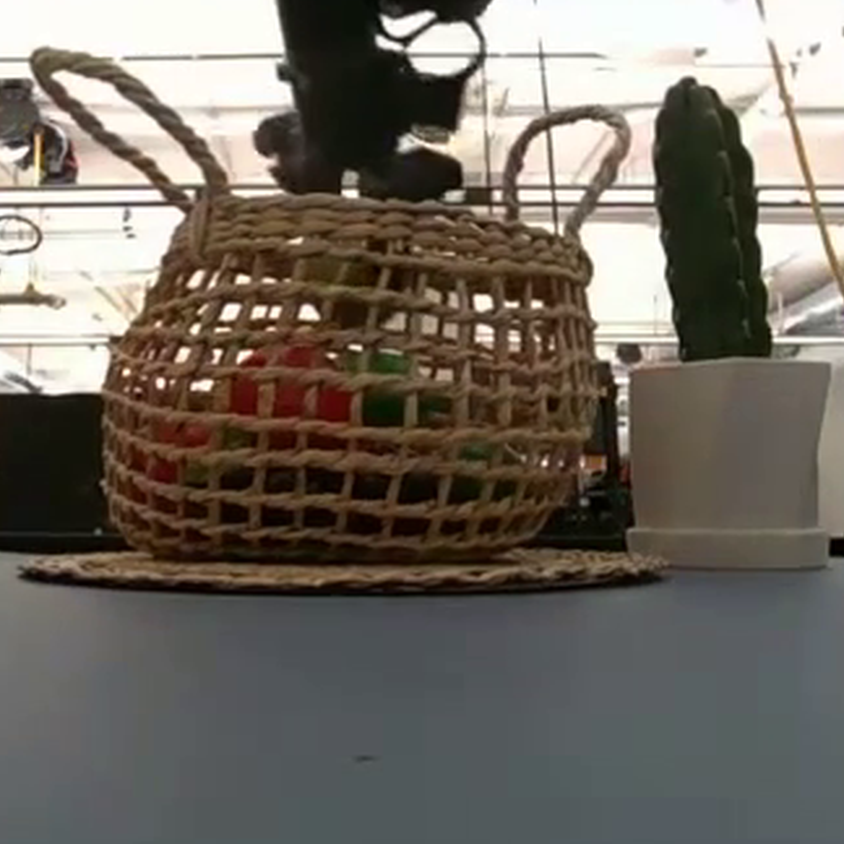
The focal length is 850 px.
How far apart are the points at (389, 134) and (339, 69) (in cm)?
5.4
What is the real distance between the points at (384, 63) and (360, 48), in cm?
2.1
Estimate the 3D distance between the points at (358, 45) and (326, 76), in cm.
2.4
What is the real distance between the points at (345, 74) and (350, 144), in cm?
4.0
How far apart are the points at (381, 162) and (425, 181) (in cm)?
3.0
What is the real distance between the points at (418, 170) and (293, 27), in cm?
11.0
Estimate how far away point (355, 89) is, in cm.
49.3
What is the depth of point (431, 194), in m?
0.474
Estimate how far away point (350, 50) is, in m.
0.481
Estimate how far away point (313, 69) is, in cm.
48.7
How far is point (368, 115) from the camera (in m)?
0.505
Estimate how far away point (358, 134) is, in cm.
50.8
